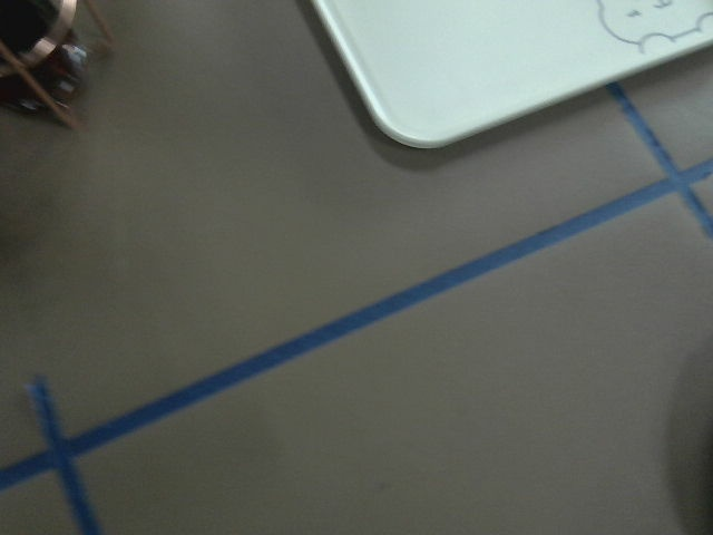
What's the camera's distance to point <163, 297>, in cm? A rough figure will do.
32 cm
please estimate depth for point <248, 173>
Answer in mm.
341 mm
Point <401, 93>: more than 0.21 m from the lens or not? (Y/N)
Y
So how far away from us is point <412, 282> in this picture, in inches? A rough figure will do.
13 in
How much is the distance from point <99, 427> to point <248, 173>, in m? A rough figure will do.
0.18 m
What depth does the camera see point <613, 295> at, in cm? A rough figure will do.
32 cm
